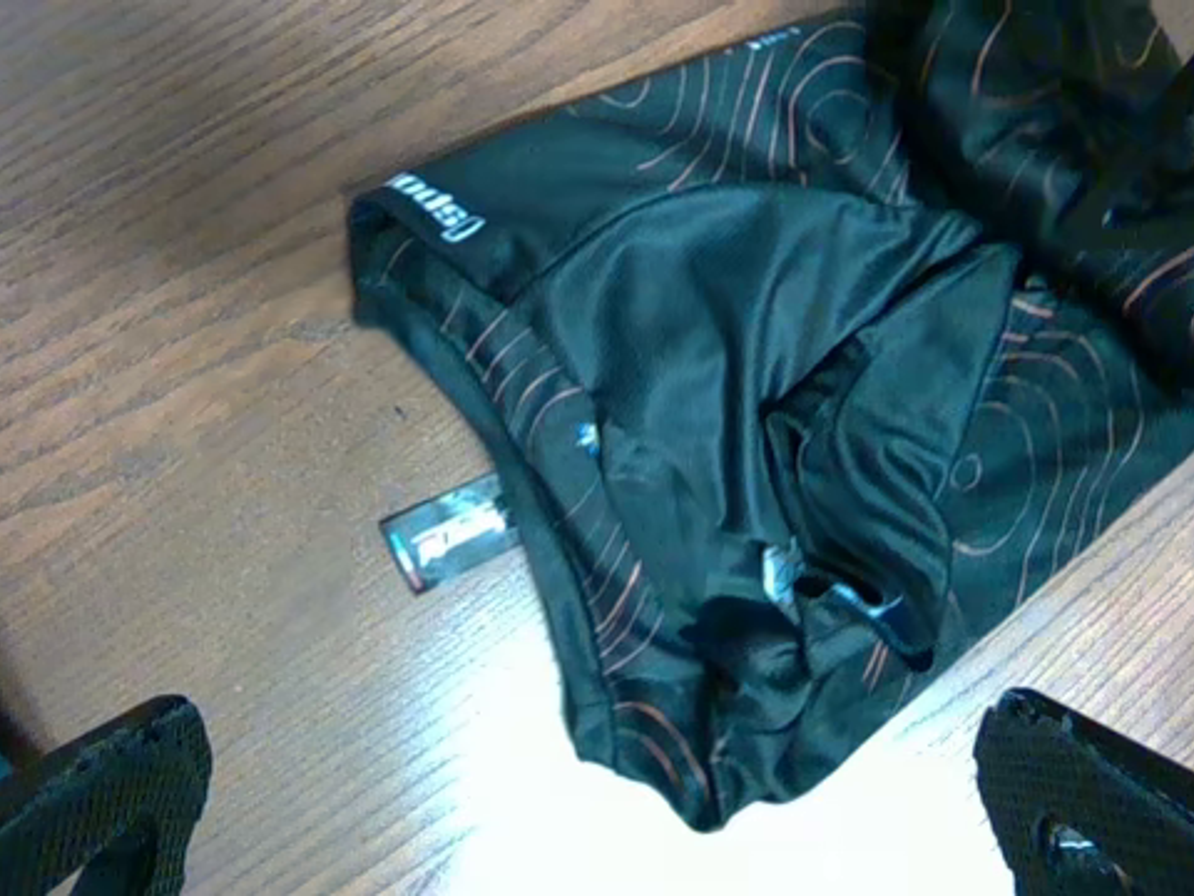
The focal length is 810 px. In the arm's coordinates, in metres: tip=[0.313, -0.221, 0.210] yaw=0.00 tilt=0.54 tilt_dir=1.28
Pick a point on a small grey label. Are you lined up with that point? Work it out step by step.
Small grey label: at (446, 538)
Where the gripper would land: (495, 569)
Offset right in the picture ≈ -0.019 m
Offset up in the picture ≈ 0.012 m
Picture right, in the arm's axes = (cos(yaw), sin(yaw)) = (cos(0.00), sin(0.00)) = (1.000, 0.000)
Picture up, in the arm's axes = (-sin(yaw), cos(yaw)) = (0.000, 1.000)
Move = offset right × picture right + offset up × picture up = -0.019 × (1.000, 0.000) + 0.012 × (0.000, 1.000) = (-0.019, 0.012) m
Target = tip + move = (0.313, -0.221) + (-0.019, 0.012) = (0.294, -0.209) m
Length of the move = √((-0.019)² + 0.012²) = 0.022 m
Lined up (within 0.02 m)? 0.022 ≥ 0.02, so no
